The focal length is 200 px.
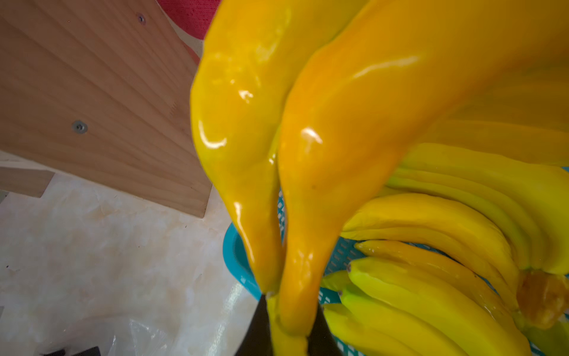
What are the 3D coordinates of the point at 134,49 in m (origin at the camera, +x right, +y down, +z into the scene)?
(-0.155, -0.118, 0.204)

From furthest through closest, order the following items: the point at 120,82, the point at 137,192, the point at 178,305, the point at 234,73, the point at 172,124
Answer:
the point at 178,305 > the point at 172,124 > the point at 137,192 > the point at 120,82 > the point at 234,73

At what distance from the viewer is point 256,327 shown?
64mm

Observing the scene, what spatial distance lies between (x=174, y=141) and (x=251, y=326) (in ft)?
0.84

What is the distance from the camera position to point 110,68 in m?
0.18

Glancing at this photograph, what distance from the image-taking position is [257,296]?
18.8 cm

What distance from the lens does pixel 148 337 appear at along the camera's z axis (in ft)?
0.94

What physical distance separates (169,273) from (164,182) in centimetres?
15.3

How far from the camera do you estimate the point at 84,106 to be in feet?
0.55

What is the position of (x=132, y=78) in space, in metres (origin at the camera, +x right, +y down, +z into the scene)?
(-0.157, -0.090, 0.204)

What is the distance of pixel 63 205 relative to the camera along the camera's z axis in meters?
0.39

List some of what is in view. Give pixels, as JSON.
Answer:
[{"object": "banana", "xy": [338, 138]}]

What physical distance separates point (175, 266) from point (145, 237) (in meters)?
0.08

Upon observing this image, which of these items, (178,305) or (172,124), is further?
(178,305)

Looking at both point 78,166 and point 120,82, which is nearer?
point 78,166

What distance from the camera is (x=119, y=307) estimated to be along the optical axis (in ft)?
1.01

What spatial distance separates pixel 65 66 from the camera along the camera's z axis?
0.15 m

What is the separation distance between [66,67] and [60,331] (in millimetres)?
381
